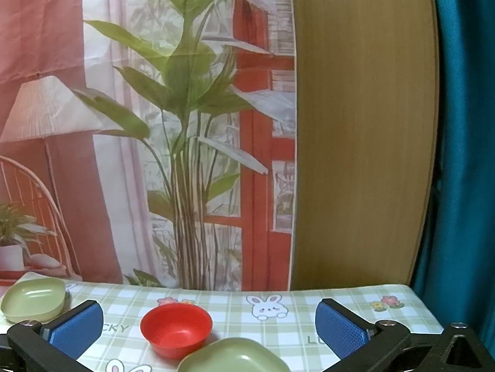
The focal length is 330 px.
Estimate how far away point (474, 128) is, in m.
0.45
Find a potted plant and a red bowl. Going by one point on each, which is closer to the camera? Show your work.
Potted plant: at (0, 230), depth ~ 69.6 cm
Red bowl: at (176, 329), depth ~ 55.1 cm
Depths: 55.1 < 69.6
Closer to the camera: red bowl
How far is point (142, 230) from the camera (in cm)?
69.1
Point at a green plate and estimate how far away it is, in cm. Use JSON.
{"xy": [230, 365], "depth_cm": 47.4}
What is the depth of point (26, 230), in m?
0.70
